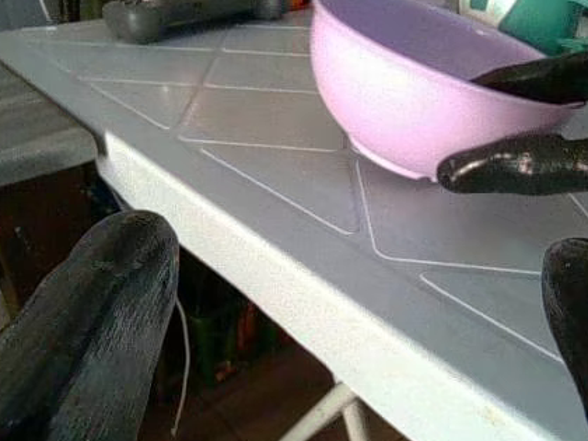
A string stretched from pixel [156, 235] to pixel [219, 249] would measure 7.8 in.
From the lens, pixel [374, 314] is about 8.7 in away.
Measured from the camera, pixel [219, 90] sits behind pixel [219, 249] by 6.3 in.
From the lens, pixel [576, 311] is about 3.5 in away.
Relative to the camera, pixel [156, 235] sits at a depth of 3.6 in.
